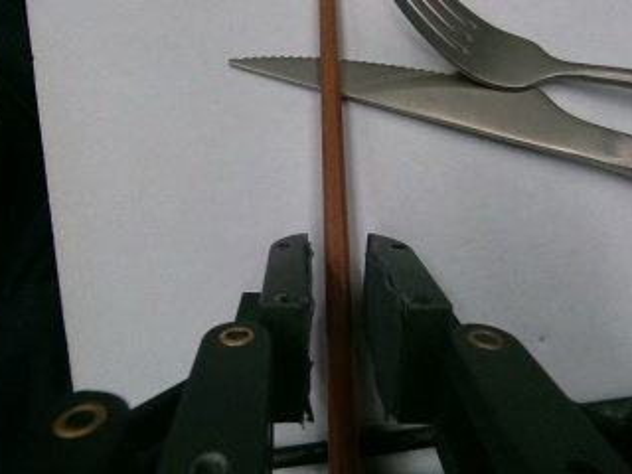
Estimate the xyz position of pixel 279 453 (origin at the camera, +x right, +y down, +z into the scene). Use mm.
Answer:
(-9, 53, 104)

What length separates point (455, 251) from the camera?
11.7cm

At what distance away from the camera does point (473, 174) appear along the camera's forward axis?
0.12m

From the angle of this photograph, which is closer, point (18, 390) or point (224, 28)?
point (224, 28)

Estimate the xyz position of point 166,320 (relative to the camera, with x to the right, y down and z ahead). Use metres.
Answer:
(-0.041, 0.023, 0.115)

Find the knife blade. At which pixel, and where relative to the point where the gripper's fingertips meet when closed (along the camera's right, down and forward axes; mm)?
[469, 103], offset (42, -46, 17)

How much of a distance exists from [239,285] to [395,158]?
0.06 metres

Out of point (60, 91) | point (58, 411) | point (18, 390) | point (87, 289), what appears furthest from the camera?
point (18, 390)

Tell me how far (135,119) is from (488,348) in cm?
12.3

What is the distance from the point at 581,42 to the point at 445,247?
80 millimetres

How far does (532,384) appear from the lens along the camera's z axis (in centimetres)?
5.9

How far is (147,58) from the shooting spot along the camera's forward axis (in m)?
0.14

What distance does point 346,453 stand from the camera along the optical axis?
0.08 meters

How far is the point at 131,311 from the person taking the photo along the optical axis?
0.383 feet

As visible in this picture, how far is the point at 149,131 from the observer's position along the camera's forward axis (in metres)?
0.14

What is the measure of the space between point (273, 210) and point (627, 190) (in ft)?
0.32

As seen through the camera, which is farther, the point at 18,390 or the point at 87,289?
the point at 18,390

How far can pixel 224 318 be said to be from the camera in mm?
115
